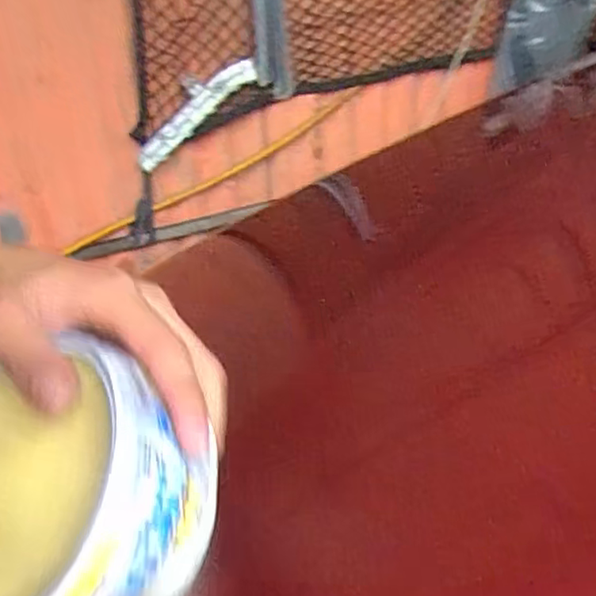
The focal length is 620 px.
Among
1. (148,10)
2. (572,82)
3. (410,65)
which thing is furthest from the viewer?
(410,65)

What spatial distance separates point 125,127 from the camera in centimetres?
107.8

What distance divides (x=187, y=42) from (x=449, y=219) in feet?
1.780

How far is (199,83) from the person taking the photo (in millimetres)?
1093

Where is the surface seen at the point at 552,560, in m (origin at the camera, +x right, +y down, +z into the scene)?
(0.425, 0.439, 1.042)

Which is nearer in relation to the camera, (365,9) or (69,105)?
(69,105)

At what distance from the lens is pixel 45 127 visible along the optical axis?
104.4 centimetres

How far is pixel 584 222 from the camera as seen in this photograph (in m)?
0.885

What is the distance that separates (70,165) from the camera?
1.091m

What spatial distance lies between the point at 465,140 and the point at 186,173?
1.737 ft

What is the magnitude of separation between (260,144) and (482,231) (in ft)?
1.589

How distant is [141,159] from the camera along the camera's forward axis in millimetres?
1110

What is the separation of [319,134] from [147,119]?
35.4cm

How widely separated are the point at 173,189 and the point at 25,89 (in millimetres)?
291

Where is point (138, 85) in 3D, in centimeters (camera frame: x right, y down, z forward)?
(-27.2, -36.2, 106.0)

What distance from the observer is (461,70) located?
4.496 feet

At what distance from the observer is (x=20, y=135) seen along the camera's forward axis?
104.2 centimetres

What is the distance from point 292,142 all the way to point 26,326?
103.2 centimetres

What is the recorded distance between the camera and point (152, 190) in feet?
3.719

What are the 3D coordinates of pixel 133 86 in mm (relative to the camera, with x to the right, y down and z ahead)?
(-280, -359, 1059)

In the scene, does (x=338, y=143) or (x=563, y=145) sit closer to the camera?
(x=563, y=145)

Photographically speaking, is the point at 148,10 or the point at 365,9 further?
the point at 365,9

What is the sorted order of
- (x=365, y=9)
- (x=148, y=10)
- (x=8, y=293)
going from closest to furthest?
(x=8, y=293) < (x=148, y=10) < (x=365, y=9)
